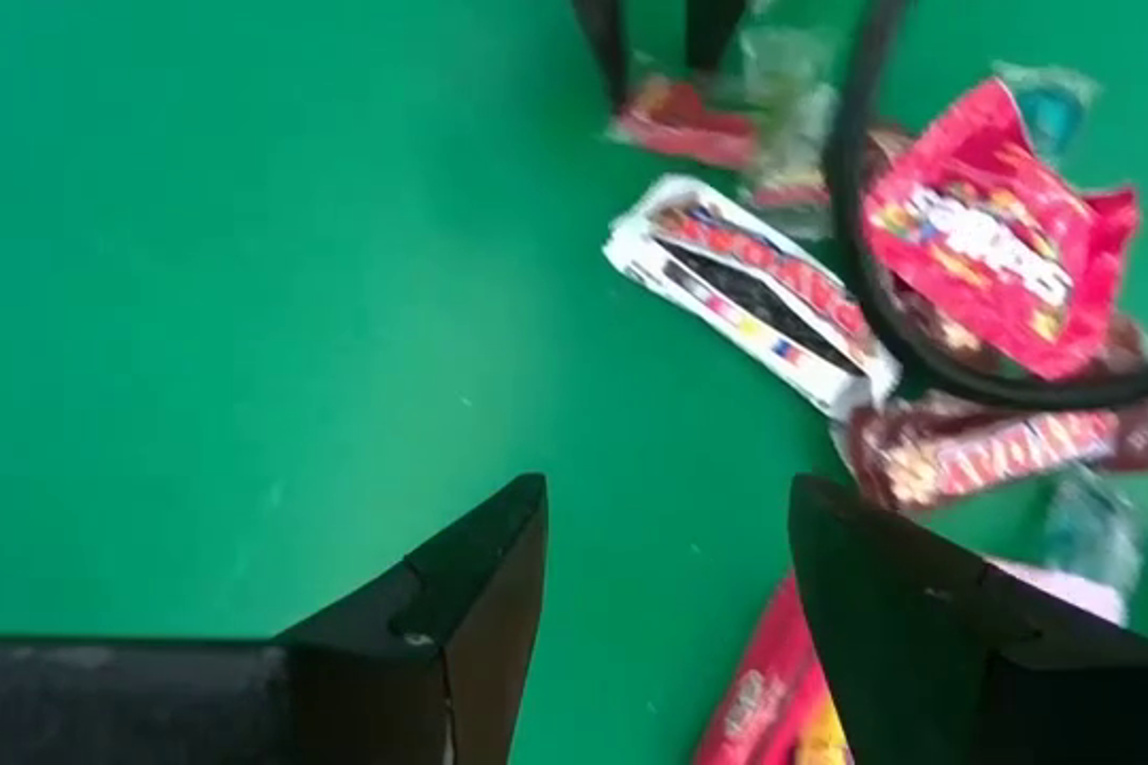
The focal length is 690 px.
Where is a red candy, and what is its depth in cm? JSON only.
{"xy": [1006, 245], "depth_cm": 20.7}
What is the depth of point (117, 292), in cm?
23.0
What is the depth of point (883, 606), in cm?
7.5
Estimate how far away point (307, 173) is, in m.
0.239
